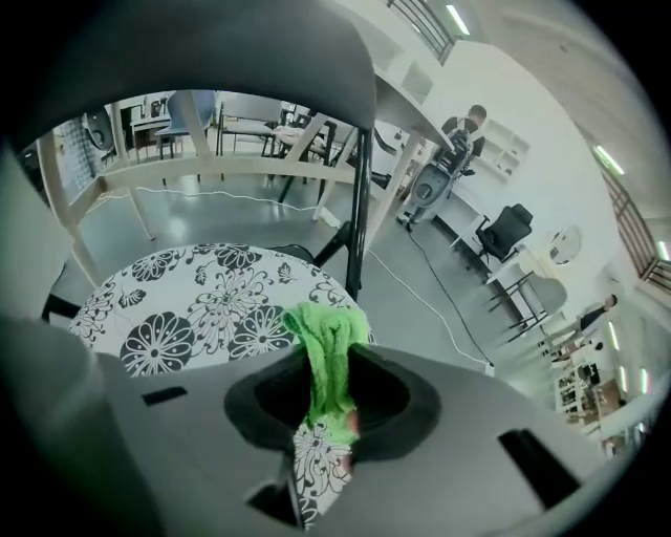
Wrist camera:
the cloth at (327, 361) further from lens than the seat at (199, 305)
no
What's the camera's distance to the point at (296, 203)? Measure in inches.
roughly 45.0 inches
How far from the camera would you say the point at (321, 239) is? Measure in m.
roughly 0.970 meters
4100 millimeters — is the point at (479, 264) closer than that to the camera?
yes
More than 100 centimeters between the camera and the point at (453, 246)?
yes
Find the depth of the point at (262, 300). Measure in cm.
roughly 17.9 centimeters
